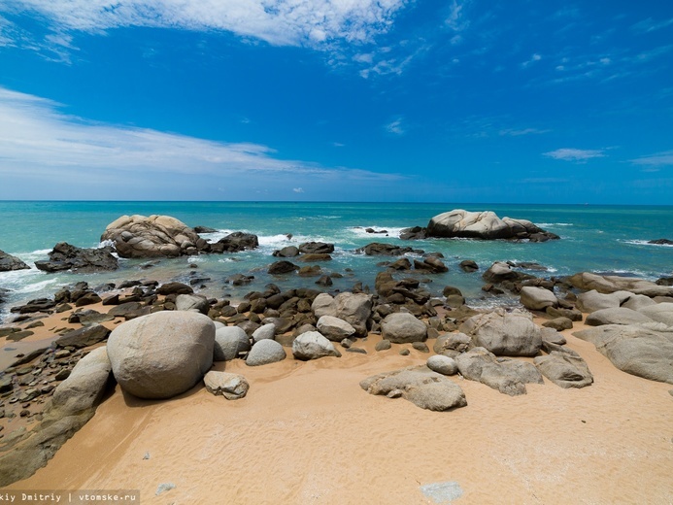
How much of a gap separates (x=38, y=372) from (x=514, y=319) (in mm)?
12593

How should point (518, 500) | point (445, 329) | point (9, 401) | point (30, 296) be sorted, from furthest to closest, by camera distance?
point (30, 296) → point (445, 329) → point (9, 401) → point (518, 500)

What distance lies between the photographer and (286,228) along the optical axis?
4627cm

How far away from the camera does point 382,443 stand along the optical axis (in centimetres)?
512

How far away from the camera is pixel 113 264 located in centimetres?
2093

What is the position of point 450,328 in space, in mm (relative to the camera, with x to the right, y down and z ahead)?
(3912, 2645, 10892)

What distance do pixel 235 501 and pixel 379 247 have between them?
25200 millimetres

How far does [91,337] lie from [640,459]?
506 inches

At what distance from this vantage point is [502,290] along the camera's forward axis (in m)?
16.0

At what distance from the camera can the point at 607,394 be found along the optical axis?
6644mm

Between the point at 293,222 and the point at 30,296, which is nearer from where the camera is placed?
the point at 30,296

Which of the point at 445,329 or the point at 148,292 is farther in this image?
the point at 148,292

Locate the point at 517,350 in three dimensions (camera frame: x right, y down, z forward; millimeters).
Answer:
(4816, 2617, 8453)

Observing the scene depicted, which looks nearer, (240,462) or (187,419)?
(240,462)

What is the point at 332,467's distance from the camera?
15.4 feet

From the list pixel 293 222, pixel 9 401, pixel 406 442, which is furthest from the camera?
pixel 293 222

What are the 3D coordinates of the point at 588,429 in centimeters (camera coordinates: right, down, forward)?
(437, 307, 550)

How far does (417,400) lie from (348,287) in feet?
35.1

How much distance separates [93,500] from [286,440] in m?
2.76

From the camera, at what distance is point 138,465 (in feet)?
15.9

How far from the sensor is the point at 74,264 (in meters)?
20.0

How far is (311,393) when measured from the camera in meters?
6.68

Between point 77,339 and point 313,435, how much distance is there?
823 cm
